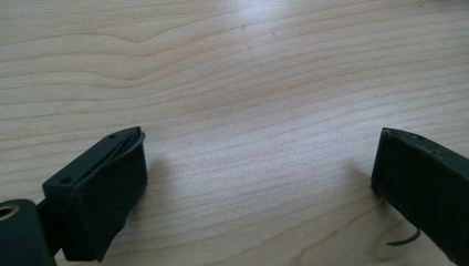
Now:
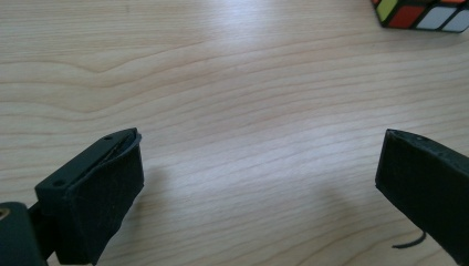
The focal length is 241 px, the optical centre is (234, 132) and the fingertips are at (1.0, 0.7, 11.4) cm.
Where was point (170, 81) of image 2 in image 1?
[209, 48]
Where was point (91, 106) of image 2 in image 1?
[133, 74]
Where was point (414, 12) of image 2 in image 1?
out of view
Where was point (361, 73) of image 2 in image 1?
[407, 35]
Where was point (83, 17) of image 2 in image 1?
out of view
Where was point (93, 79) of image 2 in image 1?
[134, 48]
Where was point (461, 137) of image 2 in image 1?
out of view
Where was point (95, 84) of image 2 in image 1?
[137, 53]
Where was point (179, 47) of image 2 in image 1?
[215, 15]
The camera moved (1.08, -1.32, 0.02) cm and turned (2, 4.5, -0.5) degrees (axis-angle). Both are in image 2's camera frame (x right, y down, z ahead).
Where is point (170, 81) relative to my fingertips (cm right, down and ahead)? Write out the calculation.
Same point in image 1: (209, 48)
Lens distortion: small
Without the rotation = (209, 48) rotated by (-2, -4.5, 0.5) degrees = (191, 56)
Disparity in y = 56 - 81 = -25 px
Pixels from centre = 56 - 132 = -76 px
Depth = (focal length * move down - pixels from centre * move ahead) / disparity = (241 * (-1.32) - (-76) * 0.02) / (-25) = (-318.12 - (-1.52)) / (-25) = -316.6 / (-25) = 12.7 cm
Right of the camera = (x - centre x) * depth / focal length = (170 - 234) * 12.7 / 241 = -3.4 cm
Down from the camera = (y - centre y) * depth / focal length = (81 - 132) * 12.7 / 241 = -2.7 cm
From the fingertips = (right, down, depth) - fingertips = (-3.4, -2.7, 12.7) - (1.0, 0.7, 11.4) = (-4.4, -3.4, 1.3) cm
Between the fingers? no
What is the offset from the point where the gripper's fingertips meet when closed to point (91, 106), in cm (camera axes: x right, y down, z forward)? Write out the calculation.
Same point in image 1: (133, 74)
Lens distortion: small
Without the rotation = (133, 74) rotated by (-2, -4.5, 0.5) degrees = (111, 80)
Disparity in y = 80 - 106 = -26 px
Pixels from centre = 80 - 132 = -52 px
Depth = (focal length * move down - pixels from centre * move ahead) / disparity = (241 * (-1.32) - (-52) * 0.02) / (-26) = (-318.12 - (-1.04)) / (-26) = -317.08 / (-26) = 12.2 cm
Right of the camera = (x - centre x) * depth / focal length = (91 - 234) * 12.2 / 241 = -7.2 cm
Down from the camera = (y - centre y) * depth / focal length = (106 - 132) * 12.2 / 241 = -1.3 cm
From the fingertips = (right, down, depth) - fingertips = (-7.2, -1.3, 12.2) - (1.0, 0.7, 11.4) = (-8.2, -2.0, 0.8) cm
Between the fingers? no
